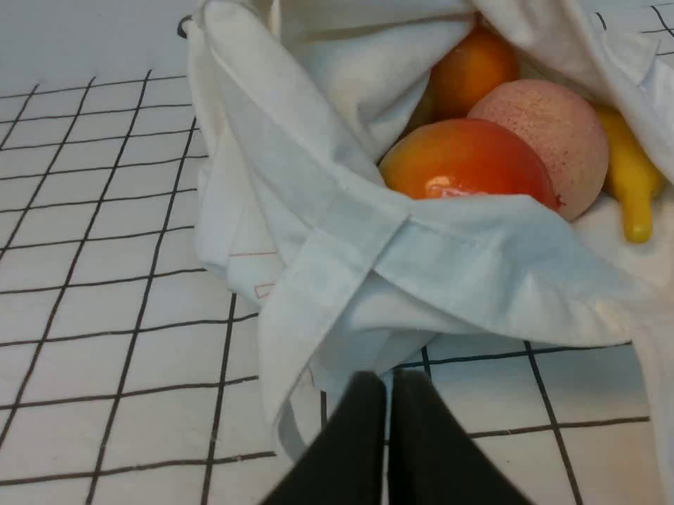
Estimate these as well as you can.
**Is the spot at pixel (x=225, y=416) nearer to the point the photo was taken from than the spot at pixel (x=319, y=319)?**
Nope.

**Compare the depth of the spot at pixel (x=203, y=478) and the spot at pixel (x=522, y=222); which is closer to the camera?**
The spot at pixel (x=522, y=222).

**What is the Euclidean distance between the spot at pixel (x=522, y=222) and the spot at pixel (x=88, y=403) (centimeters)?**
About 20.2 centimeters.

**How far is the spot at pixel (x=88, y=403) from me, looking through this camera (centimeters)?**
About 28.5 centimeters.

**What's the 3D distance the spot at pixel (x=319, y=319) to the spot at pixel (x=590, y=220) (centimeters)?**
About 16.3 centimeters.

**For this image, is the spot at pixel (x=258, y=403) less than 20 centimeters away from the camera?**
Nope.

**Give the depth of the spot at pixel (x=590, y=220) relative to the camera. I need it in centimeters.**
About 30.2 centimeters.

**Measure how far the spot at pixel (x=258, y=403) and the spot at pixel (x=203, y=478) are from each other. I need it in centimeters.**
About 3.7 centimeters.

